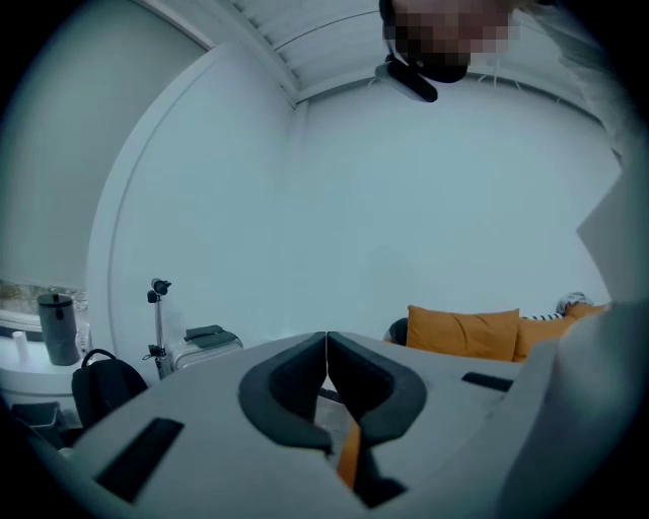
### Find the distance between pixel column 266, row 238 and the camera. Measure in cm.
103 cm

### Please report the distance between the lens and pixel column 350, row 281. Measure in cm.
87 cm

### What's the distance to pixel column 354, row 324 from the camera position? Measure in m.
0.83 m

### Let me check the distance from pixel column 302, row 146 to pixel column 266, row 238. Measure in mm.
892 mm

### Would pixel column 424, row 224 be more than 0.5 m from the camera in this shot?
yes

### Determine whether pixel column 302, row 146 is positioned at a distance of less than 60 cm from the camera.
no

